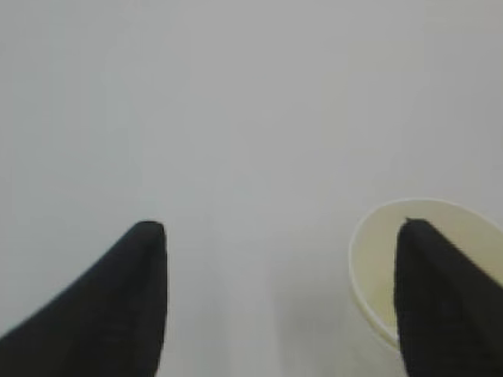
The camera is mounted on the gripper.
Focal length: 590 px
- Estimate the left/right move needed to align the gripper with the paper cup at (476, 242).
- 8.1cm right.
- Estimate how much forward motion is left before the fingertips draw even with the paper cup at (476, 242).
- About 10.6cm.
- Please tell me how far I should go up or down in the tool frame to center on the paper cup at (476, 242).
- 6.5cm down.
